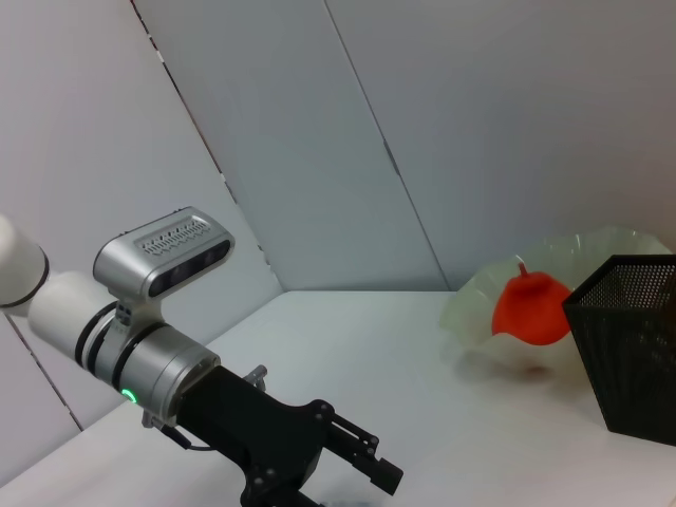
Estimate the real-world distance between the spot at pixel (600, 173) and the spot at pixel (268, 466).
435mm
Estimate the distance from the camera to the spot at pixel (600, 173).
639mm
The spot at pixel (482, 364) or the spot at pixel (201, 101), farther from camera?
the spot at pixel (201, 101)
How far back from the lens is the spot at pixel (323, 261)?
1050mm
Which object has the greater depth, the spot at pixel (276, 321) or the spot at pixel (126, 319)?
the spot at pixel (276, 321)
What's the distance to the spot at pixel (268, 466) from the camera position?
413mm
